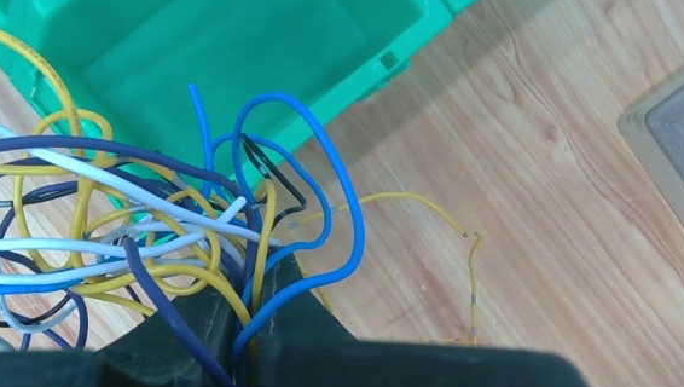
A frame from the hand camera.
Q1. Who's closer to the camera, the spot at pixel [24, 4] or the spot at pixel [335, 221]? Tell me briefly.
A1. The spot at pixel [24, 4] is nearer the lens.

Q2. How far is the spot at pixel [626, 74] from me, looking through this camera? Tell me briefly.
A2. 33.8 cm or so.

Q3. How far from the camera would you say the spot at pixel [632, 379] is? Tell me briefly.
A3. About 34.5 cm from the camera.

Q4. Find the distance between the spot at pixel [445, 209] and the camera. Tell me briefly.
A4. 32.1 cm.

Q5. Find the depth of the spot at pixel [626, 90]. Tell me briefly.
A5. About 33.8 cm.

